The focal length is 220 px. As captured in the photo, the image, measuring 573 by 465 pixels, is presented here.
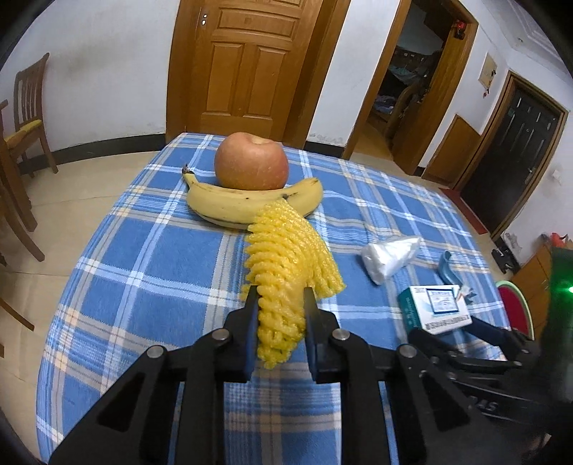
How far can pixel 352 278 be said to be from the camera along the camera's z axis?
0.186 meters

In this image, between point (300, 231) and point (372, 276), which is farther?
point (372, 276)

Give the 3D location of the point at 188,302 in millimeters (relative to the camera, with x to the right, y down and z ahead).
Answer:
(-66, 46, 138)

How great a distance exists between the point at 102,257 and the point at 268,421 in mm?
175

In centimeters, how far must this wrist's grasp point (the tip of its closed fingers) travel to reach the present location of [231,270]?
5.3

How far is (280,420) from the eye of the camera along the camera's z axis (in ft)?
0.323

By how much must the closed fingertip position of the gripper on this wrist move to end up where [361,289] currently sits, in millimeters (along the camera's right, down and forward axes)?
(68, 11, 49)

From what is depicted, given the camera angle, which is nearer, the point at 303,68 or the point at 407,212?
the point at 407,212

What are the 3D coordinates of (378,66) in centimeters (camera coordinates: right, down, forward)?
(67.0, -120.6, 110.0)

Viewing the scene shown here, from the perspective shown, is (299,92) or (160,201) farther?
(299,92)

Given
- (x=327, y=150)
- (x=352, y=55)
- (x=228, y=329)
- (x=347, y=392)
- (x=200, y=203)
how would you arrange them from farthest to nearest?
1. (x=327, y=150)
2. (x=352, y=55)
3. (x=200, y=203)
4. (x=228, y=329)
5. (x=347, y=392)

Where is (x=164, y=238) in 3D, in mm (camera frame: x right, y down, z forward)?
(-102, 1, 169)

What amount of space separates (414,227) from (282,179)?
200 millimetres

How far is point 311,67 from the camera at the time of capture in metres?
1.133

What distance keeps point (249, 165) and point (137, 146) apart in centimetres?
148.1

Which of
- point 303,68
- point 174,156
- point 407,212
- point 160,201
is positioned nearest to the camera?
point 160,201

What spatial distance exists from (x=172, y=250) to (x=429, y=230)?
32.7cm

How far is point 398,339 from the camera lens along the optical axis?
5.98 inches

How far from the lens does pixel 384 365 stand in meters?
0.061

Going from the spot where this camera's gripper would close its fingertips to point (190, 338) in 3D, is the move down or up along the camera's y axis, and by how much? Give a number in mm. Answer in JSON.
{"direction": "down", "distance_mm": 31}

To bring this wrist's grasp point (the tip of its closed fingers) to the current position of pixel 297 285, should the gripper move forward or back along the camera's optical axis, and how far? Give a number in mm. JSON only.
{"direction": "back", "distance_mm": 27}

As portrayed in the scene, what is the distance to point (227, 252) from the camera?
17.5cm

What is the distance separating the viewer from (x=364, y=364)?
0.188 feet

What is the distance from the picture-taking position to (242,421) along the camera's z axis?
0.306ft

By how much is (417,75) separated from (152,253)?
3.897m

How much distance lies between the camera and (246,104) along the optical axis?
1.393m

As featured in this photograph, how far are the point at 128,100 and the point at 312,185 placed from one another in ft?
4.746
